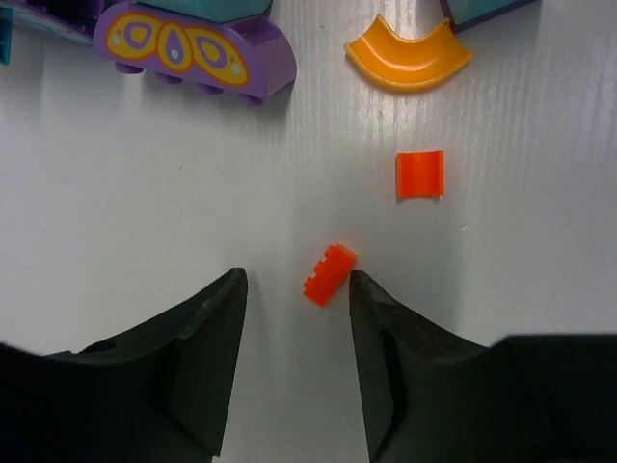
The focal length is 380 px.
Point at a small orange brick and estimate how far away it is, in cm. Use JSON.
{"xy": [329, 274], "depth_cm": 14.9}
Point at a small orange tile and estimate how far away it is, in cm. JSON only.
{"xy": [420, 174], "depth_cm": 13.8}
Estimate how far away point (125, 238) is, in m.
0.167
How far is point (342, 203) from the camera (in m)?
0.148
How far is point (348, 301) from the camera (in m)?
0.153
